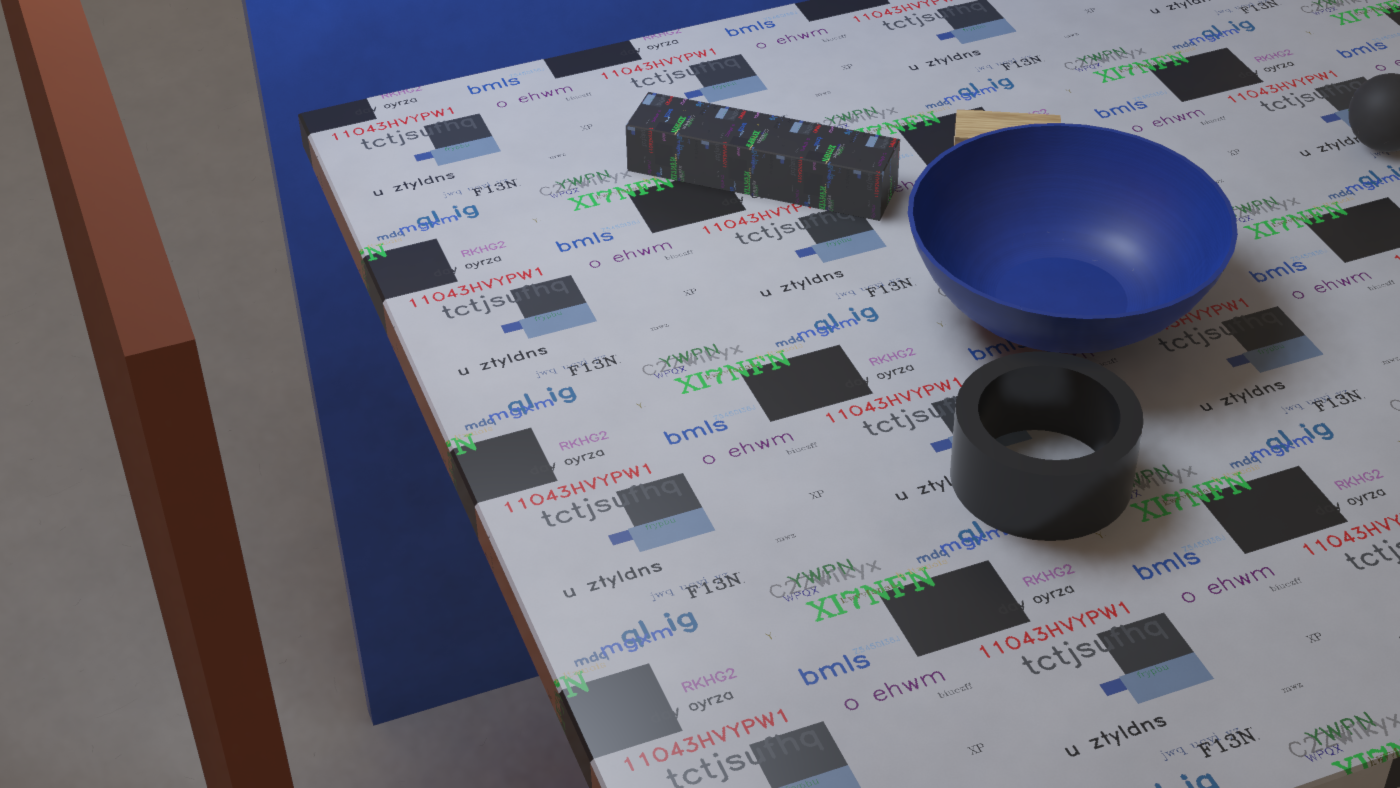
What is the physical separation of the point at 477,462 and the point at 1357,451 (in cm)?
49.1

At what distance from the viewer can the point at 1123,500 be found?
1.162 m

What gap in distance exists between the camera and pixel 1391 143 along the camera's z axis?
1.394 m

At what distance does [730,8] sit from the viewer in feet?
5.453

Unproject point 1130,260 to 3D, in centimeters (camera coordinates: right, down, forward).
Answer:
(26.3, -8.2, 132.1)

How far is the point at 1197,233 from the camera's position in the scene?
1.291 m

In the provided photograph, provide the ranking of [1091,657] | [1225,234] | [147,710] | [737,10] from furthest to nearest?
[147,710], [737,10], [1225,234], [1091,657]

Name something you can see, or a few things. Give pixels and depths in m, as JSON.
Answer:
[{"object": "bowl", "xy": [1070, 234], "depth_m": 1.339}, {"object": "ball", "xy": [1377, 113], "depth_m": 1.386}]

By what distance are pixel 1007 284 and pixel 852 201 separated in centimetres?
11.9

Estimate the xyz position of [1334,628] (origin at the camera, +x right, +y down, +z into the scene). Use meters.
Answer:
(0.324, 0.120, 1.104)

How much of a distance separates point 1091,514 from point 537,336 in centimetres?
35.0

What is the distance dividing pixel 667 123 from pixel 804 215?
0.107 meters

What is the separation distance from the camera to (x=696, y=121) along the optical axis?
1.391 meters

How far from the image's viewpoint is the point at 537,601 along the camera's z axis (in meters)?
1.126

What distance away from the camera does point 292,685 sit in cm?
205.8

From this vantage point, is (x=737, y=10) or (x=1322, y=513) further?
(x=737, y=10)

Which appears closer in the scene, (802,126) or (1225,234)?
(1225,234)

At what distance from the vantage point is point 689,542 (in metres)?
1.157
